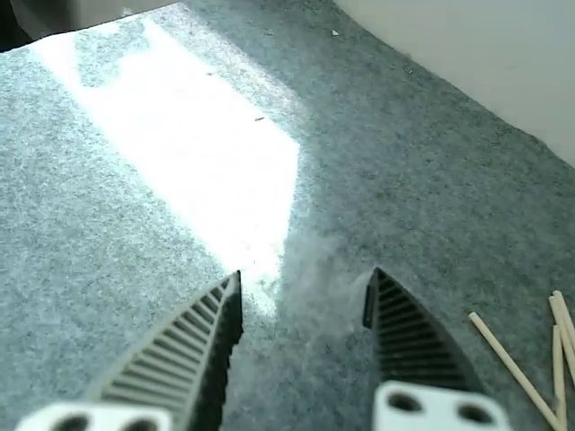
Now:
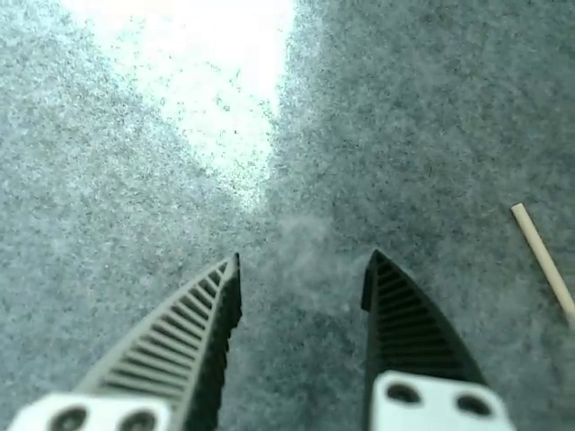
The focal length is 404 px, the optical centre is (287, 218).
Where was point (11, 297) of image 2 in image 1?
[97, 348]
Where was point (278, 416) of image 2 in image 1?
out of view
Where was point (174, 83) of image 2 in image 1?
[222, 210]
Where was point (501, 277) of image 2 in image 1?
hidden
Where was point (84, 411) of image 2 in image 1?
on the gripper
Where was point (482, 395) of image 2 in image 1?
on the gripper
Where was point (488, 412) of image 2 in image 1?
on the gripper
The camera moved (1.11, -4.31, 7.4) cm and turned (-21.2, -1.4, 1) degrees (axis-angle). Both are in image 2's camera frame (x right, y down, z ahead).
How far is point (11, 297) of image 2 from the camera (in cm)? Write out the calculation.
Same point in image 1: (97, 348)
Lens distortion: small
Corrected for the turn = (97, 348) rotated by (21.2, 1.4, -1) degrees = (119, 197)
Disparity in x = 119 - 11 = 108 px
Pixels from centre = 119 - 287 = -168 px
Depth = (focal length · move right - pixels from centre · move ahead) / disparity = (404 · 1.11 - (-168) · 7.4) / 108 = (448.44 - (-1243.2)) / 108 = 1691.64 / 108 = 15.7 cm
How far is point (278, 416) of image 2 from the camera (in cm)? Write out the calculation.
Same point in image 1: out of view, so can't triangulate
Depth ≈ 16.2 cm
